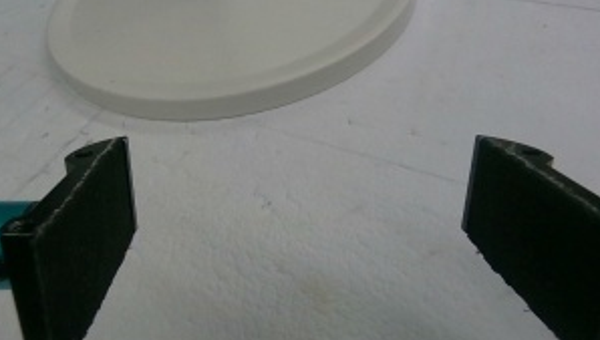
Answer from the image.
**Question:** Tell me how far into the scene the spot at pixel x=538, y=284 sits, measured from the camera. Tell me briefly.
**Answer:** Looking through the camera, the spot at pixel x=538, y=284 is about 0.08 m away.

**Question:** Tell me how far into the scene the spot at pixel x=230, y=178 sits, measured from the camera. Tell me briefly.
**Answer:** Looking through the camera, the spot at pixel x=230, y=178 is about 0.16 m away.

**Question:** Tell me how far into the scene the spot at pixel x=494, y=260 sits, measured from the camera. Tell me briefly.
**Answer:** Looking through the camera, the spot at pixel x=494, y=260 is about 0.10 m away.

**Question:** Tell me how far into the scene the spot at pixel x=429, y=202 sits, measured from the camera. Tell me briefly.
**Answer:** Looking through the camera, the spot at pixel x=429, y=202 is about 0.15 m away.

**Question:** Tell me how far into the scene the spot at pixel x=139, y=139 sits, measured from the camera. Tell me briefly.
**Answer:** Looking through the camera, the spot at pixel x=139, y=139 is about 0.17 m away.

